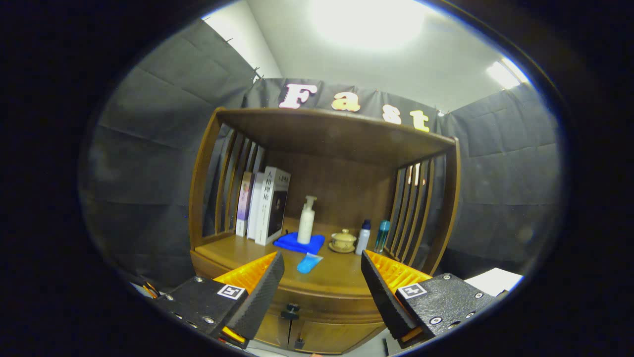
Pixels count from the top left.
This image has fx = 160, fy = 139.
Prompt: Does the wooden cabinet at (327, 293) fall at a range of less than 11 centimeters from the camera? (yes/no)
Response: No.

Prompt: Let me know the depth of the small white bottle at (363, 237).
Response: Looks like 48.1 centimeters.

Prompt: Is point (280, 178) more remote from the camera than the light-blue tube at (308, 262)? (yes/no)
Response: Yes.

